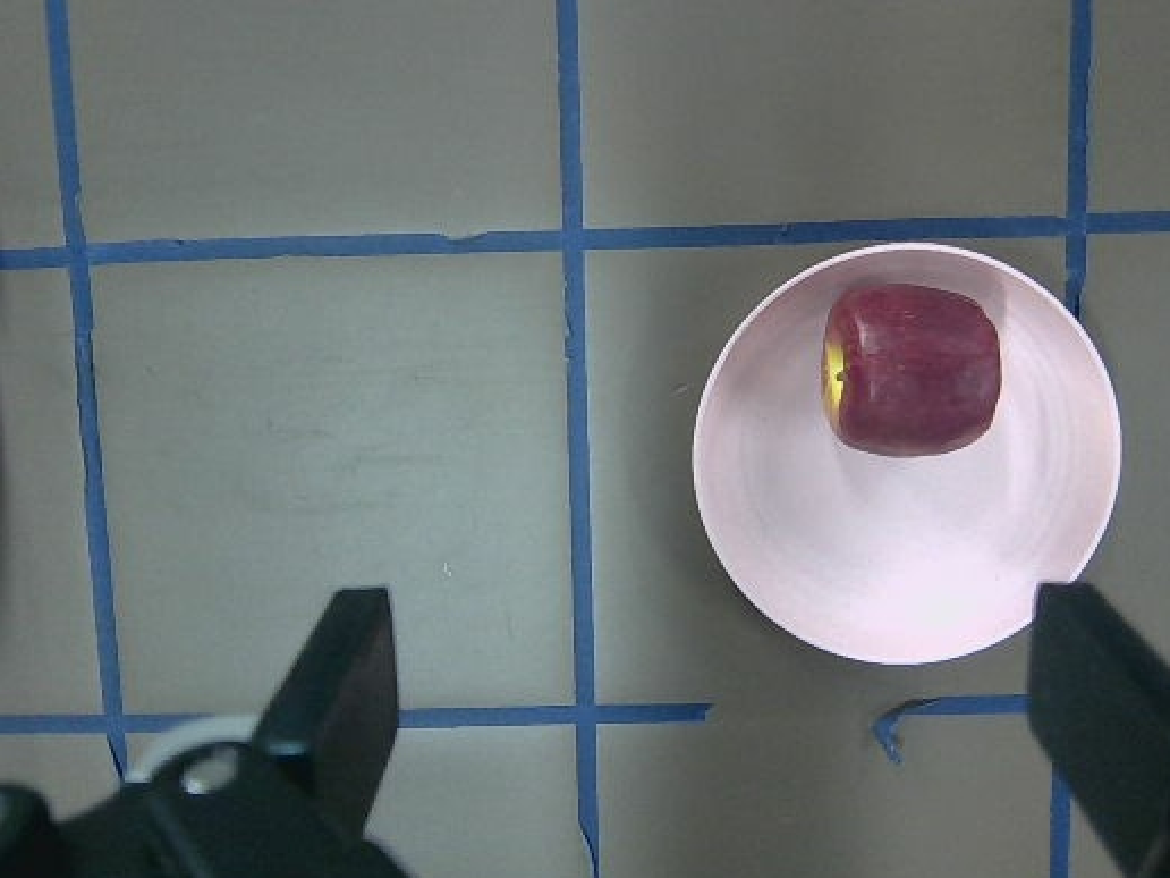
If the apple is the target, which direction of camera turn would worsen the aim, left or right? left
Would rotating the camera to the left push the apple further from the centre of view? yes
